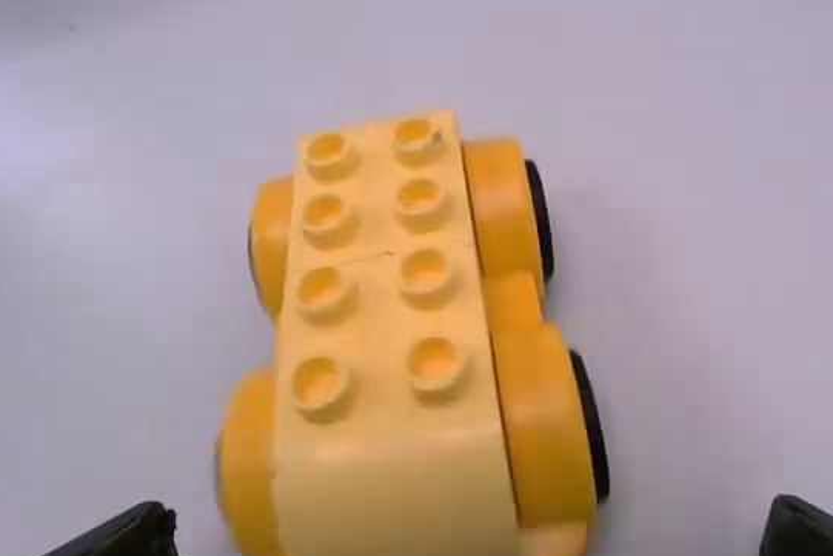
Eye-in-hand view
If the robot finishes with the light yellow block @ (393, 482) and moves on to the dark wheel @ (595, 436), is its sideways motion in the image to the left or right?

right

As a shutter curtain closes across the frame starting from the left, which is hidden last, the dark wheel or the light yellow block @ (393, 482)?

the dark wheel

